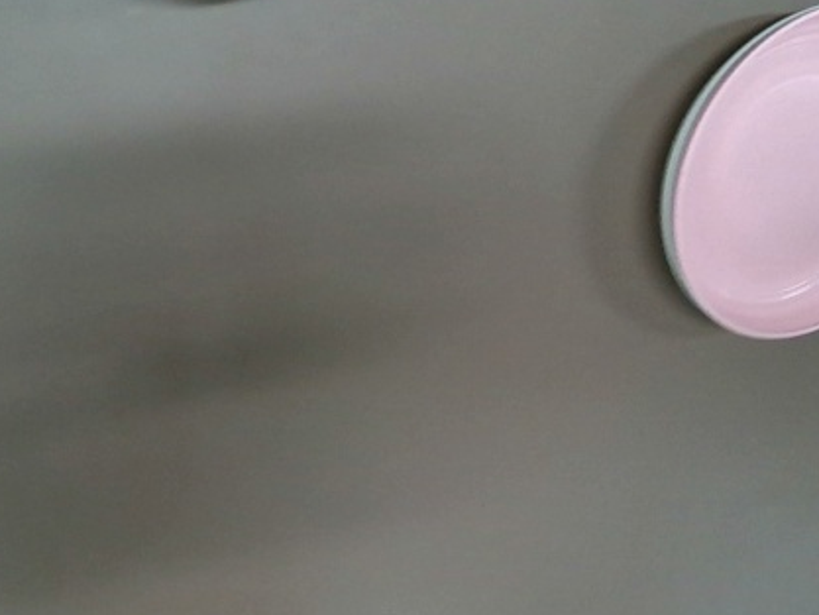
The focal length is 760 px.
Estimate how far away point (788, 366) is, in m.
0.537
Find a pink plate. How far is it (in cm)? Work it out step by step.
Pixel: (804, 183)
Edges: (805, 12), (805, 333)
Apparent size = 333 - 12 = 321 px
Real size ≈ 20.1 cm
Distance = focal length · real size / apparent size = 760 · 20.1 / 321 = 47.6 cm
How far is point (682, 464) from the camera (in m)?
0.555
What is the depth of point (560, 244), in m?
0.468
